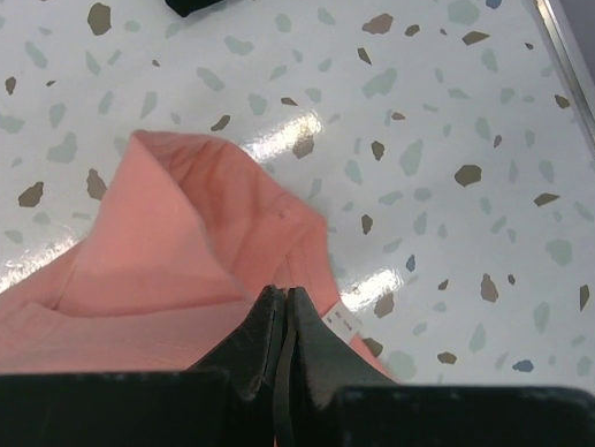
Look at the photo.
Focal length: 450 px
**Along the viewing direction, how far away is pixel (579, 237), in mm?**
320 mm

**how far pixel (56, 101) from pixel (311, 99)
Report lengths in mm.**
158 mm

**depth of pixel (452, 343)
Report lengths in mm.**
312 mm

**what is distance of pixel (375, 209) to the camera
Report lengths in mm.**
302 mm

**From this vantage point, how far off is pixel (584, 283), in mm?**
322 mm

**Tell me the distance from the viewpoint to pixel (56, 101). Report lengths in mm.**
277 mm

